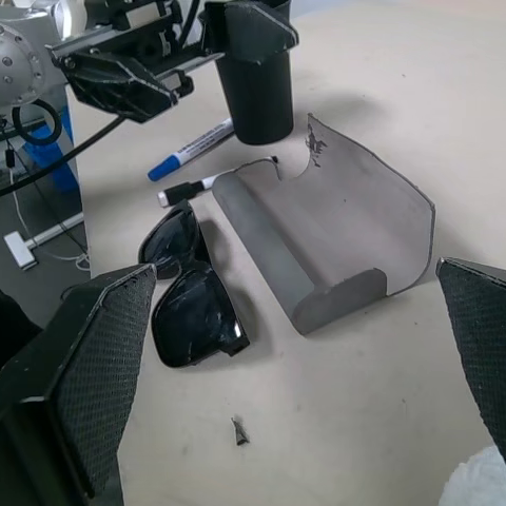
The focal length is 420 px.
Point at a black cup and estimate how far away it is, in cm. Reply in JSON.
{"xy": [257, 90], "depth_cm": 37.8}
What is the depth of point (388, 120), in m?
0.403
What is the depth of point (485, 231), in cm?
26.1
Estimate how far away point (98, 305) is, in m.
0.071
